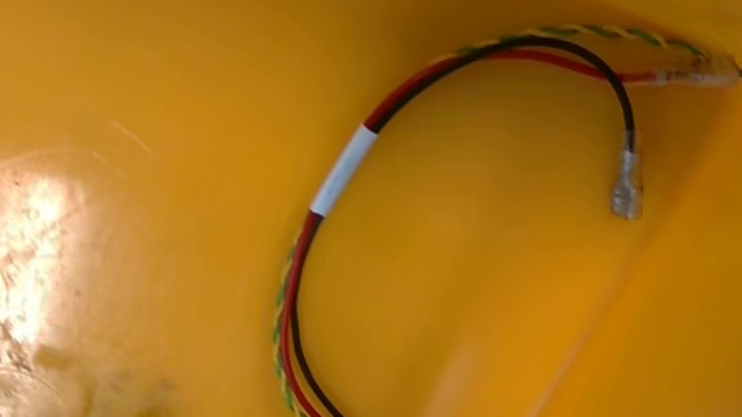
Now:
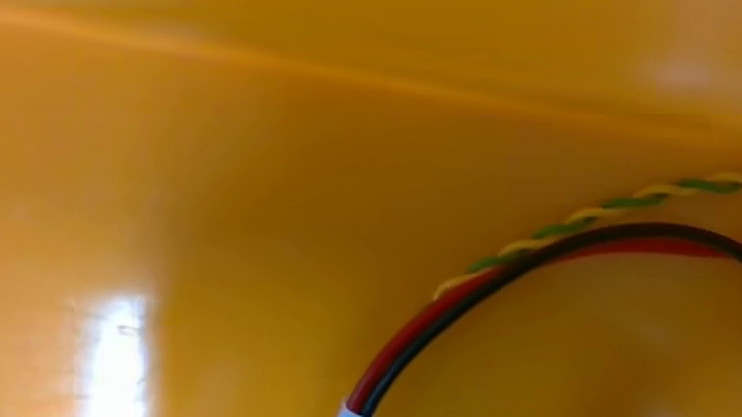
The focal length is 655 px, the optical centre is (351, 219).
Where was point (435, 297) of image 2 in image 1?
[433, 63]
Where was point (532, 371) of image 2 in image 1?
[477, 127]
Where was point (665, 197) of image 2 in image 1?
[576, 32]
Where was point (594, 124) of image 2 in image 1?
out of view
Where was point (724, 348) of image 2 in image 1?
[588, 134]
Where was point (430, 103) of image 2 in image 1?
out of view
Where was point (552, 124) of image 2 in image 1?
out of view
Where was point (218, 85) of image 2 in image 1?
out of view
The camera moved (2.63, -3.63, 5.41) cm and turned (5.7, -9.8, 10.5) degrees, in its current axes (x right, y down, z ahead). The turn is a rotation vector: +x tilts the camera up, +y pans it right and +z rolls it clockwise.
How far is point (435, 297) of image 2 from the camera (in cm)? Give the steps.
Match in image 1: (433, 63)
Lens distortion: small
Corrected for the turn = (433, 63) rotated by (-5.7, 9.8, -10.5) degrees = (522, 104)
Shift in y = 104 - 297 = -193 px
Pixels from centre = 104 - 219 = -115 px
Depth = (focal length × move down - pixels from centre × move ahead) / shift = (655 × (-3.63) - (-115) × 5.41) / (-193) = (-2377.65 - (-622.15)) / (-193) = -1755.5 / (-193) = 9.1 cm
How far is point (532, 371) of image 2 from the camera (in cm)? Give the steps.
Match in image 1: (477, 127)
Lens distortion: small
Corrected for the turn = (477, 127) rotated by (-5.7, 9.8, -10.5) degrees = (582, 157)
Shift in y = 157 - 371 = -214 px
Pixels from centre = 157 - 219 = -62 px
Depth = (focal length × move down - pixels from centre × move ahead) / shift = (655 × (-3.63) - (-62) × 5.41) / (-214) = (-2377.65 - (-335.42)) / (-214) = -2042.23 / (-214) = 9.5 cm
